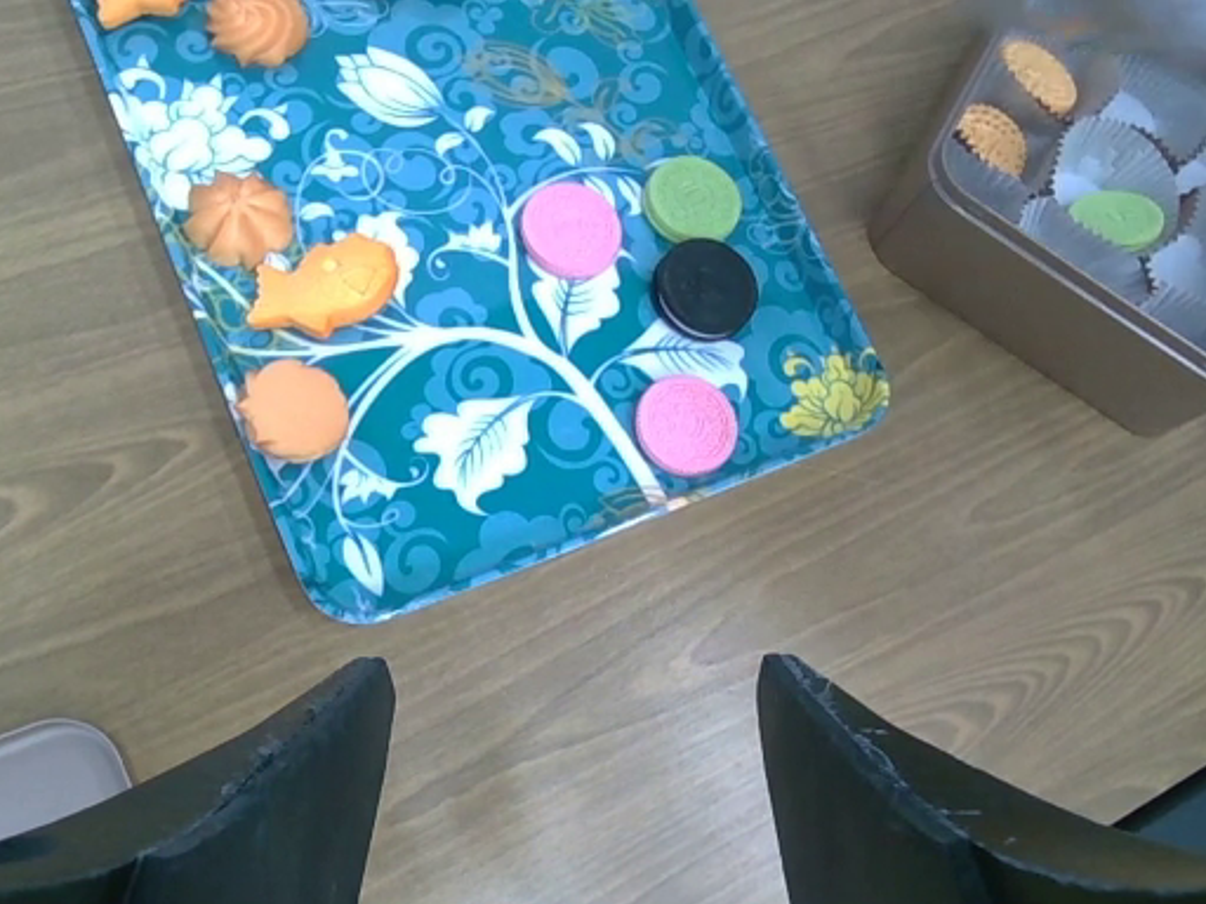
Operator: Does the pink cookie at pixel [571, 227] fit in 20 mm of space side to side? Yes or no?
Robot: no
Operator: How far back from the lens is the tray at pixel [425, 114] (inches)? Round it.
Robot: around 16 in
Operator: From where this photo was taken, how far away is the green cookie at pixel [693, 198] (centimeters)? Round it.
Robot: around 41 cm
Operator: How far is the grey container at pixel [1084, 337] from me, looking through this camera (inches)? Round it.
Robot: around 16 in
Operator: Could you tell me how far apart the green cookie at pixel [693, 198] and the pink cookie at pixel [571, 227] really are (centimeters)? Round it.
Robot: around 6 cm
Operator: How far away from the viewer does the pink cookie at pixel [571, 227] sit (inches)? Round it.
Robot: around 16 in
